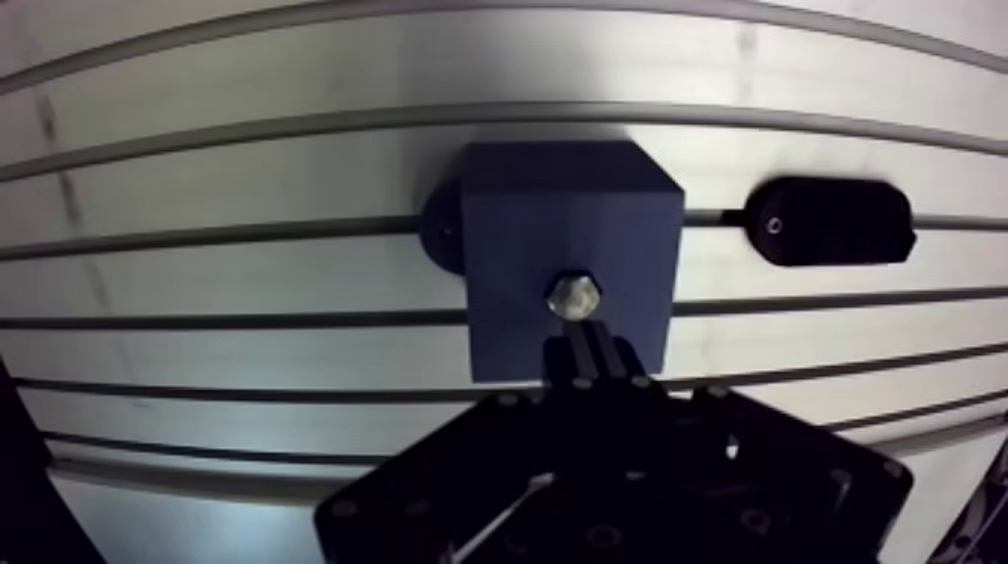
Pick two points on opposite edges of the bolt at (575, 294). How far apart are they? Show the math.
Physical size ≈ 1.7 cm
Edge pixels: (556, 314), (591, 279)
Apparent size = √((591 - 556)² + (314 - 279)²) = 49 px
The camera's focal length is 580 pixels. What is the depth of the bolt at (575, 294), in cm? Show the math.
Depth = focal length · physical size / apparent size = 580 · 1.7 / 49 = 20.1 cm
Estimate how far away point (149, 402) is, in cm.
31.7
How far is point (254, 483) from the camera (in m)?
0.34
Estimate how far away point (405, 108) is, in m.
0.24
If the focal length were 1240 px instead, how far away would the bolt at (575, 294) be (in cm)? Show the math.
Depth = focal length · physical size / apparent size = 1240 · 1.7 / 49 = 43.0 cm
